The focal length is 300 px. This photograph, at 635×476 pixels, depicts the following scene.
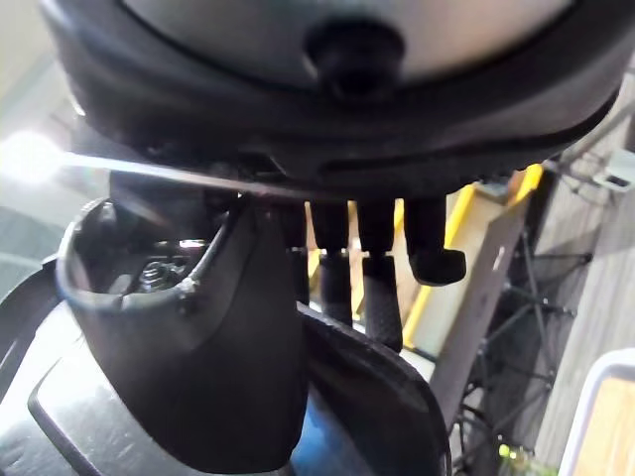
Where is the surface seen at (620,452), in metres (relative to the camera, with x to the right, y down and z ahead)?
(0.277, 0.194, 0.261)

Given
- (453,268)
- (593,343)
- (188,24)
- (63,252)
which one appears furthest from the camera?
(593,343)

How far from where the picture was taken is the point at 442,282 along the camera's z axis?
0.128 m

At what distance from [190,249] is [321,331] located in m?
0.043

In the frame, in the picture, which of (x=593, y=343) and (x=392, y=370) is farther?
(x=593, y=343)

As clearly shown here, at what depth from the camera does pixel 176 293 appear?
0.170 ft

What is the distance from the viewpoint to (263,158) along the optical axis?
0.203 ft

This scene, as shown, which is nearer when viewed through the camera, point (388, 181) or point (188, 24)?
point (188, 24)

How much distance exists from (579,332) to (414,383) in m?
1.438

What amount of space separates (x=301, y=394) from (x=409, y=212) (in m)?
0.082

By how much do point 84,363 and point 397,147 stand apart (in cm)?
12.5

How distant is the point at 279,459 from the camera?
0.079m

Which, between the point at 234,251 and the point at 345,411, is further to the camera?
the point at 345,411

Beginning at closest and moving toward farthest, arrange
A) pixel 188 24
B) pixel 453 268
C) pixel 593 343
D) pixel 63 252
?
pixel 188 24
pixel 63 252
pixel 453 268
pixel 593 343

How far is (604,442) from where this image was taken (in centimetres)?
28.2

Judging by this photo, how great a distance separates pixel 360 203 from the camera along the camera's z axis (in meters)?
0.124

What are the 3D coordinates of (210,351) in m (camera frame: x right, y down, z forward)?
(-0.023, 0.022, 0.061)

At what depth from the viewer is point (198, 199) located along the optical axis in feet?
0.221

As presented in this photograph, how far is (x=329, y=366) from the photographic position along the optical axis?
86 millimetres

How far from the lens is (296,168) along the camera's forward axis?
0.063 metres

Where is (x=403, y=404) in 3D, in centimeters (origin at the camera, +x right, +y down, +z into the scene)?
(2.3, 4.6, 8.6)

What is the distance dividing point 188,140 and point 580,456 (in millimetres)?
452

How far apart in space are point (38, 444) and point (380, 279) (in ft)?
0.443
